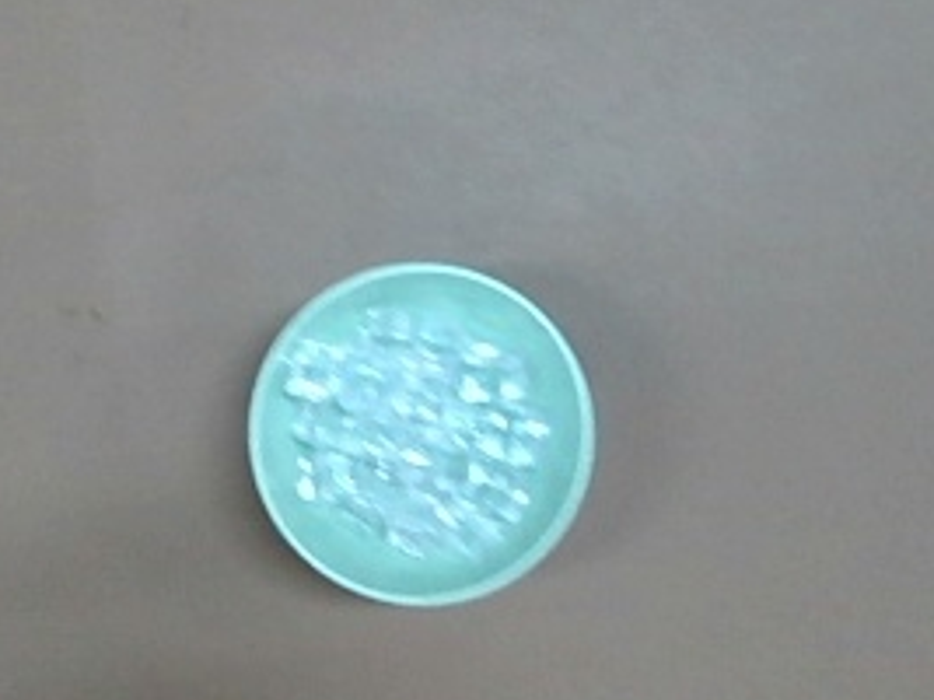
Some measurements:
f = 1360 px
<question>Width of the bowl please. Answer in cm. Round it. Spell it out.</question>
<answer>fourteen centimetres</answer>
